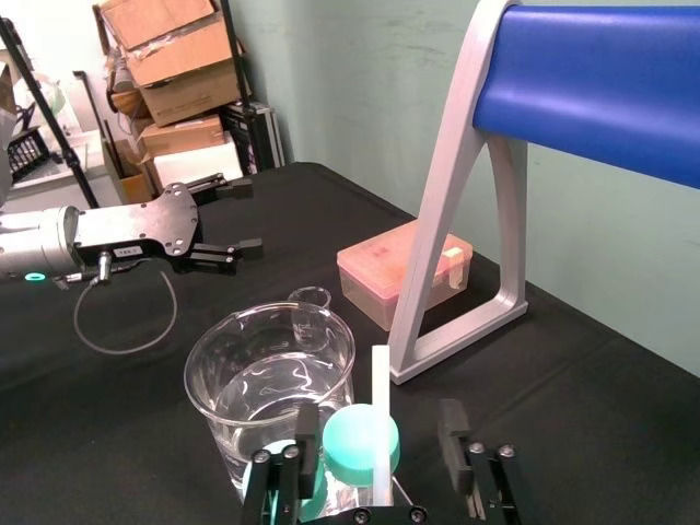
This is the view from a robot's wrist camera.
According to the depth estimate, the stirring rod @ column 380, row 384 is 6.8 inches from the camera.
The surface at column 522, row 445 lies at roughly 12.2 inches from the camera.
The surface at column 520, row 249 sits 14.7 inches from the camera.
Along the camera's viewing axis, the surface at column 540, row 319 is 16.4 inches out.
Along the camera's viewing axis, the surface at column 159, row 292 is 19.8 inches out.
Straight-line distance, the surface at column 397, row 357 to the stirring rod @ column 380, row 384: 7.2 inches.
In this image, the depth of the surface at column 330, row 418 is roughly 7.8 inches.
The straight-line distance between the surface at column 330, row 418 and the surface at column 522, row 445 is 7.2 inches.
